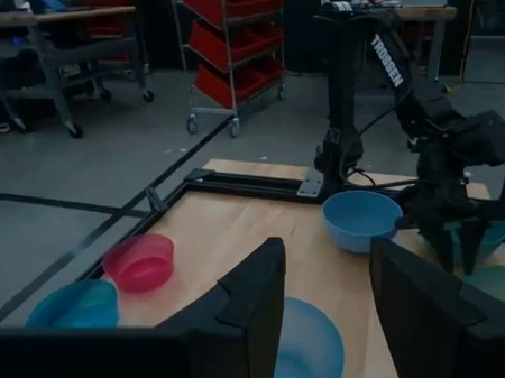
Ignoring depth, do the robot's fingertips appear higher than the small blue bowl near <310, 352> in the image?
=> Yes.
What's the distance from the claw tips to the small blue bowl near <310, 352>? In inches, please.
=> 16.8 inches.
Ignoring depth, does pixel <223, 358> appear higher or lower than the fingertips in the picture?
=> Lower.
